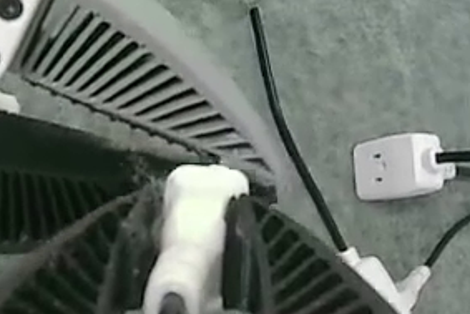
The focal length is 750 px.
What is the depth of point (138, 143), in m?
0.165
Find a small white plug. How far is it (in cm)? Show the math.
Pixel: (397, 166)
Endpoints: (399, 135), (408, 196)
Size in pixels = sqrt((408 - 399)**2 + (196 - 135)**2) = 62 px
Real size ~ 3.0 cm
Distance = focal length * real size / size in pixels = 750 * 3.0 / 62 = 36.3 cm
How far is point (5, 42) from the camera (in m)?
0.130
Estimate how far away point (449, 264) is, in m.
0.422
